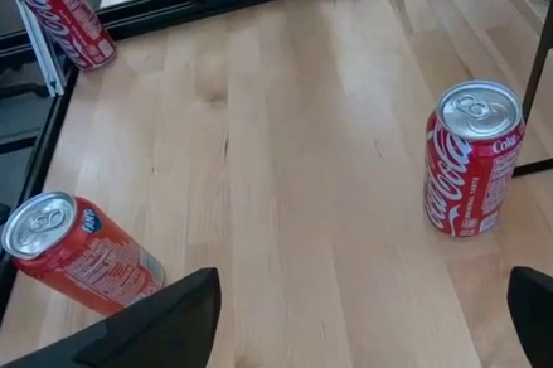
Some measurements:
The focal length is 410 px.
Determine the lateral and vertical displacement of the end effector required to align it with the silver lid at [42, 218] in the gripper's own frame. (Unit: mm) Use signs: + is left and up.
[213, -41]
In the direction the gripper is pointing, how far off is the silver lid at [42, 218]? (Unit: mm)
173
